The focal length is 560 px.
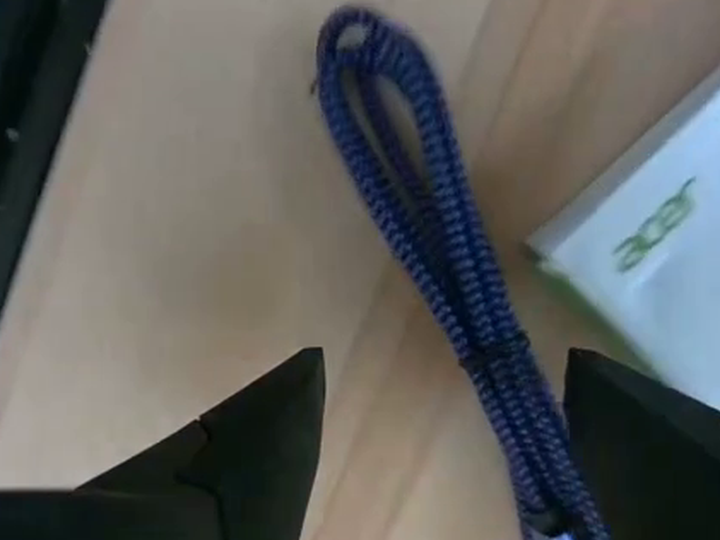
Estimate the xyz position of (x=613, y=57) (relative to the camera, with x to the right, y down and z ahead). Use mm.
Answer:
(52, -44, 112)

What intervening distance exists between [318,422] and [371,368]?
0.03 metres

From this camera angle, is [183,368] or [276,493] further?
[183,368]

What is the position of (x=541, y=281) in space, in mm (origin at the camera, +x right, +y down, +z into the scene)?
(39, 2, 118)

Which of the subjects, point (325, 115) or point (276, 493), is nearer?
point (276, 493)

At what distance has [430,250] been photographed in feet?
0.37

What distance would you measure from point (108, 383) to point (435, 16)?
0.11 metres

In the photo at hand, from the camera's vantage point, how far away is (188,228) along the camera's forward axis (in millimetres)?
122

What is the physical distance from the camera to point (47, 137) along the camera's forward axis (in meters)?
0.12

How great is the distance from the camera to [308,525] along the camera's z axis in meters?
0.13

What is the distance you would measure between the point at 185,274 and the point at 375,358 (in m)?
0.04

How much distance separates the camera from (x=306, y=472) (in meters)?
0.09

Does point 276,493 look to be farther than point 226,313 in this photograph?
No

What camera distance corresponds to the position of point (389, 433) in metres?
0.12

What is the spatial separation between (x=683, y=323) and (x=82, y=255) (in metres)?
0.12

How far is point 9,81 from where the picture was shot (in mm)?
117

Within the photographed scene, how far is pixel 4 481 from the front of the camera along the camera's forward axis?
0.13 m

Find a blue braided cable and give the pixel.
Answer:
(447, 286)
